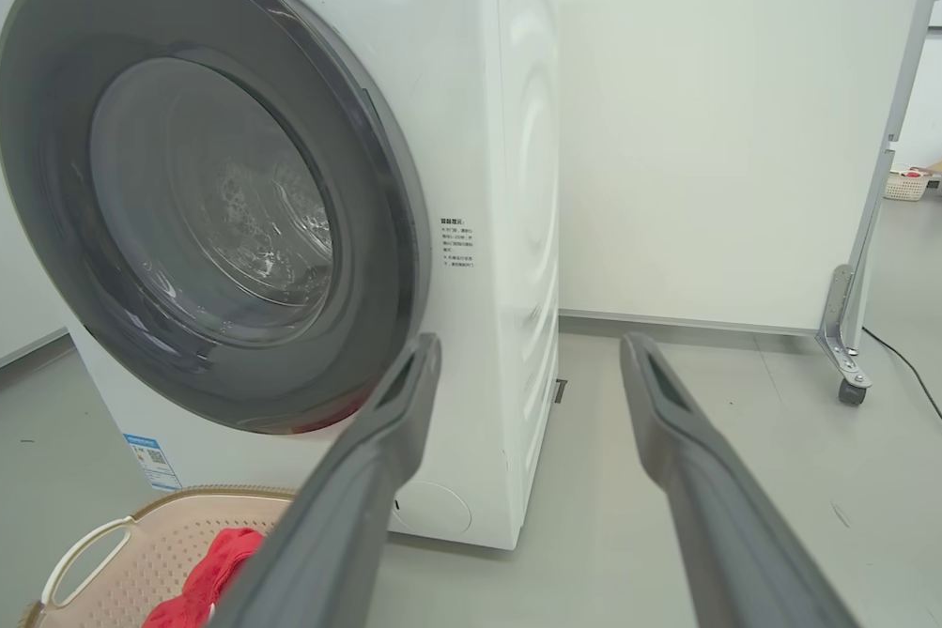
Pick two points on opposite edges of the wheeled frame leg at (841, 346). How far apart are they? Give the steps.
Physical size ≈ 25.8 cm
Opposite edges: (831, 283), (850, 404)
Apparent size = √((850 − 831)² + (404 − 283)²) = 122 px
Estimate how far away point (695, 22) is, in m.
0.804
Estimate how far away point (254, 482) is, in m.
0.640
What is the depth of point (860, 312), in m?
0.969
